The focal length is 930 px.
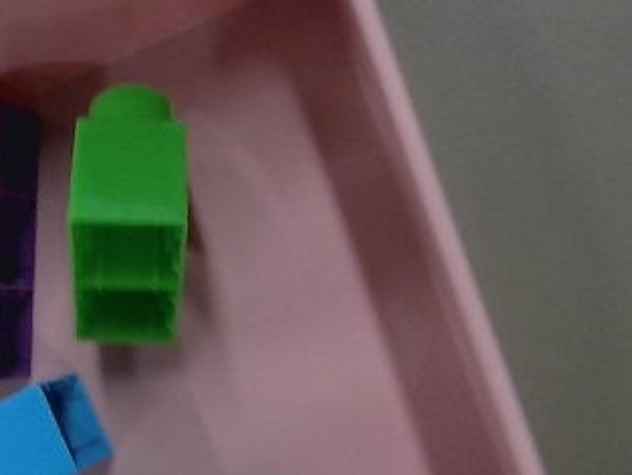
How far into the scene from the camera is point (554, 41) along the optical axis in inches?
11.89

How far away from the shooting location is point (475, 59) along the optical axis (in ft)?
1.00

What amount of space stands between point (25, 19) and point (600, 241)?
0.19 metres

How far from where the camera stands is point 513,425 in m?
0.20

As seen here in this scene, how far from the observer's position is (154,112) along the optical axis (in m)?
0.30

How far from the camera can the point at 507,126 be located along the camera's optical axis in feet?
0.99

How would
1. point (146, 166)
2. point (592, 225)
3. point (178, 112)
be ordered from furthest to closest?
point (178, 112) → point (592, 225) → point (146, 166)

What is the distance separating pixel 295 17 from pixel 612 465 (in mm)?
174

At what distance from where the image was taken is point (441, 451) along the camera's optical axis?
0.30m

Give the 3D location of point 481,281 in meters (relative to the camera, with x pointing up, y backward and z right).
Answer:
(-0.014, -0.301, 0.052)

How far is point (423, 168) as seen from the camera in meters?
0.21

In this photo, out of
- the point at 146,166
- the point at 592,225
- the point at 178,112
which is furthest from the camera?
the point at 178,112

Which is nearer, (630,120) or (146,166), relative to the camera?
(146,166)

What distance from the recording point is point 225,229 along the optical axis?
31.6 centimetres

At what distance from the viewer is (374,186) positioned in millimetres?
307

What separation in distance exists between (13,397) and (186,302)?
0.07 metres

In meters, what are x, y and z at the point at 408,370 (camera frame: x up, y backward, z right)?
(-0.043, -0.303, 0.029)

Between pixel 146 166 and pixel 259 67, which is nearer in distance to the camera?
pixel 146 166

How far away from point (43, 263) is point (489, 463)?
0.17 metres

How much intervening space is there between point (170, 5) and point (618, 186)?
0.500 feet

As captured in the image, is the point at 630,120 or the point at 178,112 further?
the point at 178,112

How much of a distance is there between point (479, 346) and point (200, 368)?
0.446 feet

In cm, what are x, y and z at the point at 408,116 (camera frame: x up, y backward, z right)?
(2.7, -20.7, 2.0)
